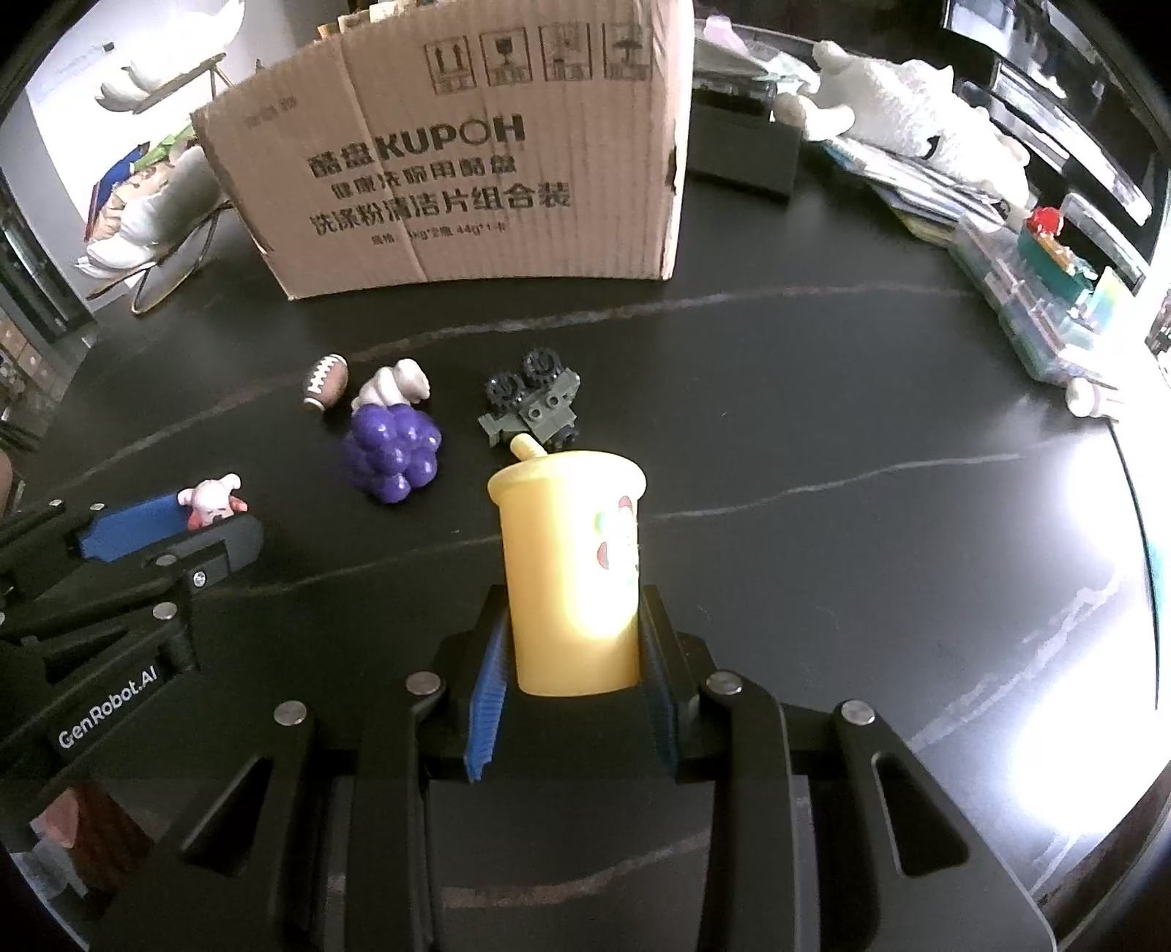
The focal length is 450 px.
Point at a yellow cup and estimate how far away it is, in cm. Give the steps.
Pixel: (567, 507)
Edges: (505, 565), (637, 570)
Span in pixels = √((637 - 505)² + (570 - 565)²) = 132 px
Real span ≈ 3.1 cm
Depth = focal length · real span / span in pixels = 450 · 3.1 / 132 = 10.6 cm
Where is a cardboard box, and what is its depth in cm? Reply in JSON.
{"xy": [449, 140], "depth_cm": 14.3}
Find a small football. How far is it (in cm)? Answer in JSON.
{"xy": [327, 381], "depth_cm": 18.2}
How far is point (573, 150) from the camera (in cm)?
14.8
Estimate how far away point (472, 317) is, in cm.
21.2
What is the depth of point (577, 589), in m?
0.098
